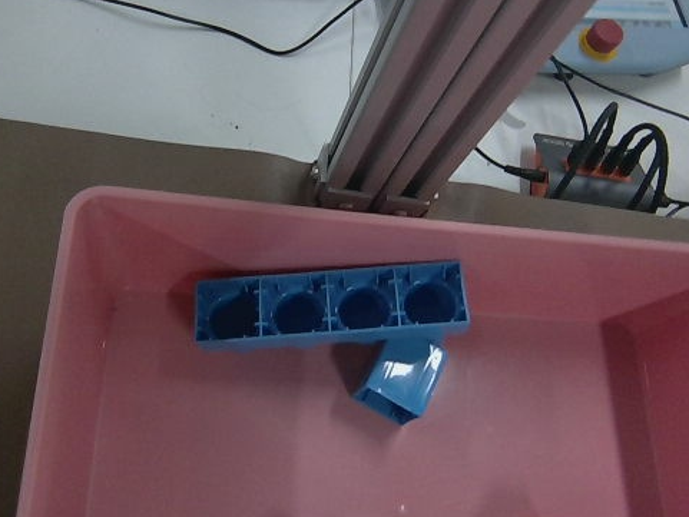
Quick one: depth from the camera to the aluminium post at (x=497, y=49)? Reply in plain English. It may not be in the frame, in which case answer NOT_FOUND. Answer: The camera is 26.0 centimeters from the aluminium post at (x=497, y=49).
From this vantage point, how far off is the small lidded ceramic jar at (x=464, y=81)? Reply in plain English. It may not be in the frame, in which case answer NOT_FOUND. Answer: NOT_FOUND
